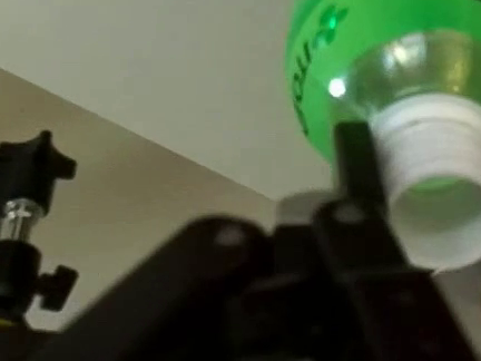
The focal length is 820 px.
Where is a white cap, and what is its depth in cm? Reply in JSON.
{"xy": [434, 132], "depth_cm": 16.4}
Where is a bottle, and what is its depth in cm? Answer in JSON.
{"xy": [414, 59], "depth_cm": 18.1}
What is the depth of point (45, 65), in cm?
70.2
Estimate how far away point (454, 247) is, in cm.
16.6
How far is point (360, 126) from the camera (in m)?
0.164
